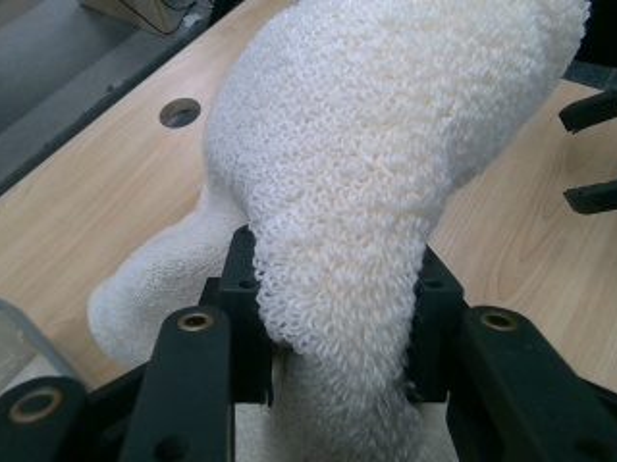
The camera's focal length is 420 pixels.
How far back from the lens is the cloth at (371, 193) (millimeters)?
Approximately 82mm.
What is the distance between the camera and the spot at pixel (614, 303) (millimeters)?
It's about 329mm away.
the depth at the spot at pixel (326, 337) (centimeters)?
About 7.7cm from the camera.
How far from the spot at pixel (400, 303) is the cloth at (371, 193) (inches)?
Estimated: 0.9in.
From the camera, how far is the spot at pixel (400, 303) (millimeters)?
Close to 81mm.
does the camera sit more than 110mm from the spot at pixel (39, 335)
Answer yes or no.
yes
